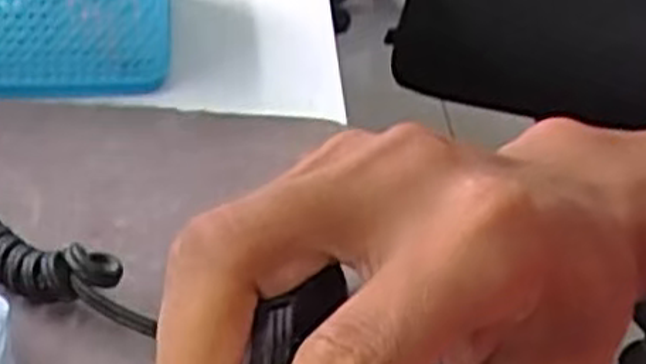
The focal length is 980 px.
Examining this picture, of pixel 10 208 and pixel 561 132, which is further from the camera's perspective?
pixel 10 208

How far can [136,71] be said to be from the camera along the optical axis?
0.409 meters

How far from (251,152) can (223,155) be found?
0.039ft

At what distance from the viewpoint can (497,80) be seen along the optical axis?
123.8cm

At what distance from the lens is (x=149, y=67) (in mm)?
411

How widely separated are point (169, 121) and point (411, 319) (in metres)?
0.227

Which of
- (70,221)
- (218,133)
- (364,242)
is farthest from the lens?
(218,133)

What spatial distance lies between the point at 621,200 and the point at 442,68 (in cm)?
98.1

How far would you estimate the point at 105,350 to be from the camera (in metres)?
0.284

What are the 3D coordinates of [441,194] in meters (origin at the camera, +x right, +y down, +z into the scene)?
(0.024, 0.002, 0.205)

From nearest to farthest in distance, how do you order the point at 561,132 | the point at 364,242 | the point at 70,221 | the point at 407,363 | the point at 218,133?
the point at 407,363
the point at 364,242
the point at 561,132
the point at 70,221
the point at 218,133

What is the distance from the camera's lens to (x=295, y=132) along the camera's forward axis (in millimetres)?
396

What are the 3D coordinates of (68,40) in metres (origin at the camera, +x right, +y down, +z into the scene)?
(-0.106, -0.059, 0.397)

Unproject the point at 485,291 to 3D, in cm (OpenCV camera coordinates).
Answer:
(3.0, 2.1, 19.4)

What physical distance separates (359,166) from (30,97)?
0.240m

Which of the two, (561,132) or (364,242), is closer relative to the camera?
(364,242)

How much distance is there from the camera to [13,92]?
403 millimetres

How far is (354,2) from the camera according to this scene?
7.264 feet

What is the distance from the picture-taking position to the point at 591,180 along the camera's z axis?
0.268 m

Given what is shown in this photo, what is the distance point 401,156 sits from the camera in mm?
213

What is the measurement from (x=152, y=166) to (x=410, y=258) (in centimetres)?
18.9

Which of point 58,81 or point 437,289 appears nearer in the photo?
point 437,289

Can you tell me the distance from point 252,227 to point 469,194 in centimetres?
4.4
